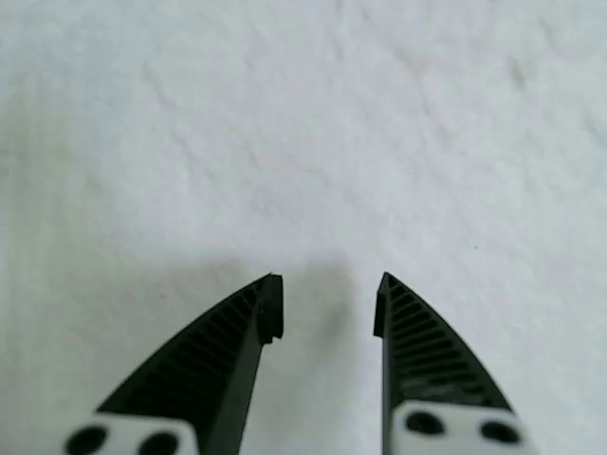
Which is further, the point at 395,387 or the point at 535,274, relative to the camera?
the point at 535,274

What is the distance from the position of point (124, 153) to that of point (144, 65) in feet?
0.107

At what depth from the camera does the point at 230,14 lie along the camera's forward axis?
155 millimetres

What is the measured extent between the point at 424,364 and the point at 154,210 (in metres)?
0.102

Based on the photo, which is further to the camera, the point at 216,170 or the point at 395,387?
the point at 216,170

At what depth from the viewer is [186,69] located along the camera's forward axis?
0.504 ft

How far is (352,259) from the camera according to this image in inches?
5.63

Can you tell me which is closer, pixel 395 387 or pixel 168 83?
pixel 395 387

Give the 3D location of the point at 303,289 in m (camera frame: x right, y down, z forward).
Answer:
(0.000, 0.021, 0.143)

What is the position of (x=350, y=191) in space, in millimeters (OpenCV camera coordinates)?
(16, -12, 146)

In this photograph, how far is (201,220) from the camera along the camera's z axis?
14.7 centimetres

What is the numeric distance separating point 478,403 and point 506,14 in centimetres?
13.4

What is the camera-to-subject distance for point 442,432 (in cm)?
7.5

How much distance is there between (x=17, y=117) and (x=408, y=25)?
0.471ft

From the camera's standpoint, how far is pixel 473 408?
0.262ft

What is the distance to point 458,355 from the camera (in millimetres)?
94

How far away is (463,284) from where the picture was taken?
0.461 feet

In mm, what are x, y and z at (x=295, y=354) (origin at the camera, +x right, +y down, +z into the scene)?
(-3, 41, 140)

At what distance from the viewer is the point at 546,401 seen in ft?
0.442

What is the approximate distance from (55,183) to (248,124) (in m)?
0.071
